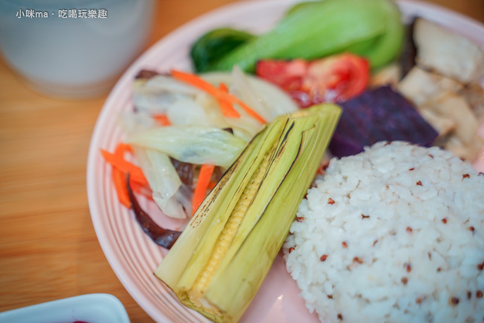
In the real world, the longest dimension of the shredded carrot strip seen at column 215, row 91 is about five centimetres.
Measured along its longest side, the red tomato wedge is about six centimetres.
